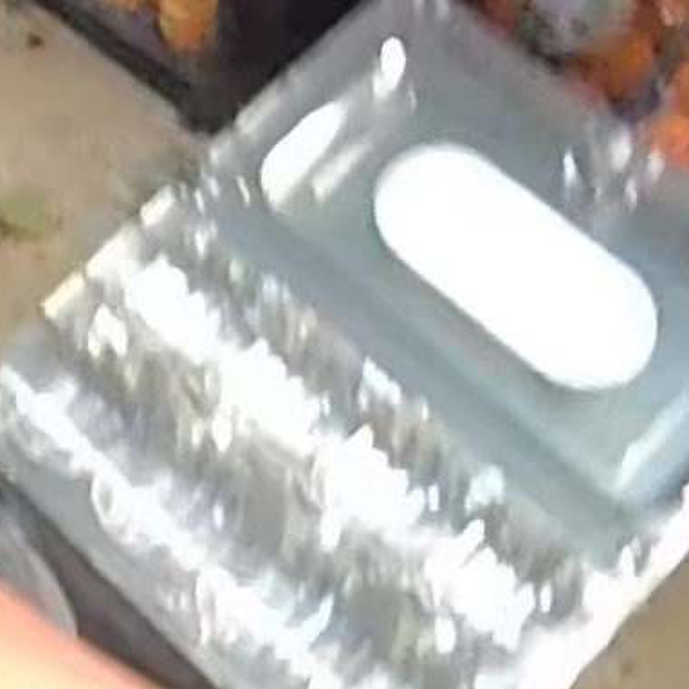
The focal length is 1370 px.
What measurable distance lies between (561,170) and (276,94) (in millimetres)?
136

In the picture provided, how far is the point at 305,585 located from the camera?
54.4cm

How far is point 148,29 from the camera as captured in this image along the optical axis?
0.873m

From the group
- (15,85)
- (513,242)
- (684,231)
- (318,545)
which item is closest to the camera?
(318,545)

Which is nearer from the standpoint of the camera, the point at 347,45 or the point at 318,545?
the point at 318,545

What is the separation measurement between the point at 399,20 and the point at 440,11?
0.063ft

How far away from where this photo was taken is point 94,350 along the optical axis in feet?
1.906

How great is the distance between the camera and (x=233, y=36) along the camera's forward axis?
0.846 m

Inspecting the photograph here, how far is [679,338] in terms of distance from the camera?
59.2 cm

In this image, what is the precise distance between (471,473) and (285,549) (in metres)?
0.084

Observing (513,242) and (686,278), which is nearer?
(686,278)

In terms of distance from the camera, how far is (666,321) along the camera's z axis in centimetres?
60.0

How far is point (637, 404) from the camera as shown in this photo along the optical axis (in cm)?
58.9

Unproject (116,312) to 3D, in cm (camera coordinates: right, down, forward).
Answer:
(-9.8, -1.3, 58.4)

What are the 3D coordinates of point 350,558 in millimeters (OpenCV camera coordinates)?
(3, 85, 542)

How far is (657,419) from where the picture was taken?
0.585 meters

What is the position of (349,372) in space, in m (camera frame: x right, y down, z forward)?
(0.002, 0.012, 0.581)

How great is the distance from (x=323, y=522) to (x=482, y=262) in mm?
207

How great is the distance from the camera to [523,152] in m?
0.628

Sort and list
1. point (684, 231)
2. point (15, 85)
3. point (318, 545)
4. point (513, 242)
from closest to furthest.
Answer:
point (318, 545) → point (684, 231) → point (513, 242) → point (15, 85)

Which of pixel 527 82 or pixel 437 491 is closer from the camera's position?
pixel 437 491

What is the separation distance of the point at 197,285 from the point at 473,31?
0.565ft

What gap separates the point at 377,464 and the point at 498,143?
0.160 metres
